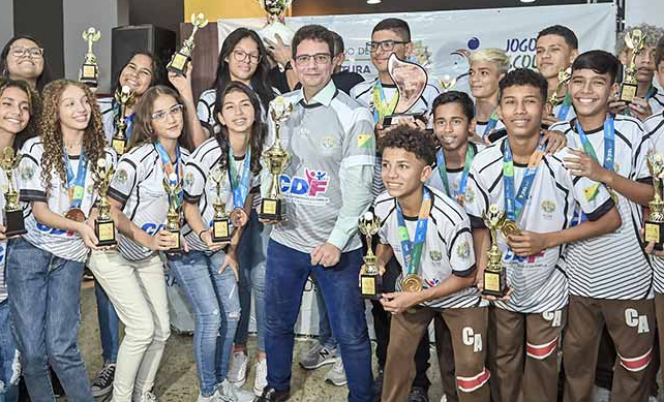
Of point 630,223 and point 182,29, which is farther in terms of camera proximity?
point 182,29

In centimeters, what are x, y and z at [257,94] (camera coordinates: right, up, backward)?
(-37, 53, -364)

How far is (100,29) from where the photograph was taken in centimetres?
1094

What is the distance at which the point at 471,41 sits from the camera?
496 centimetres

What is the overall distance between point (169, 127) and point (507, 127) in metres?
1.47

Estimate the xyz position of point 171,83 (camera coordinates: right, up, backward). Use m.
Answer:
(-0.88, 0.64, -3.96)

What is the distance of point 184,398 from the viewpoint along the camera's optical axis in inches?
149

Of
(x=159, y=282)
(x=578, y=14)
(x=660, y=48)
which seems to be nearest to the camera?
(x=660, y=48)

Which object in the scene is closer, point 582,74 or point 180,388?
point 582,74

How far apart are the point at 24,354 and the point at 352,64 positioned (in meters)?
2.96

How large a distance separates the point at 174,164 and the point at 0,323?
1026 millimetres

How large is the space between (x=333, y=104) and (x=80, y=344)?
96.5 inches

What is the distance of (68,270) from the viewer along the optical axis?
313 cm

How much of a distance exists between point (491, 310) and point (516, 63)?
7.47 ft

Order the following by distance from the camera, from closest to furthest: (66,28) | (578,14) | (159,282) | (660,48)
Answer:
(660,48), (159,282), (578,14), (66,28)

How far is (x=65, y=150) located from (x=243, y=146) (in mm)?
802

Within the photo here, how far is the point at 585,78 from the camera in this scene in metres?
2.87

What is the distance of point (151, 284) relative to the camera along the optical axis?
3366mm

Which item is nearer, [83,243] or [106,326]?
[83,243]

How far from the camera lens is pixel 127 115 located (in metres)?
3.94

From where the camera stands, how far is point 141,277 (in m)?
3.36

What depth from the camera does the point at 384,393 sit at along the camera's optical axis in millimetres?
3197

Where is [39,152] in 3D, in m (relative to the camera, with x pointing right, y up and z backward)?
(-1.23, 0.20, -3.04)
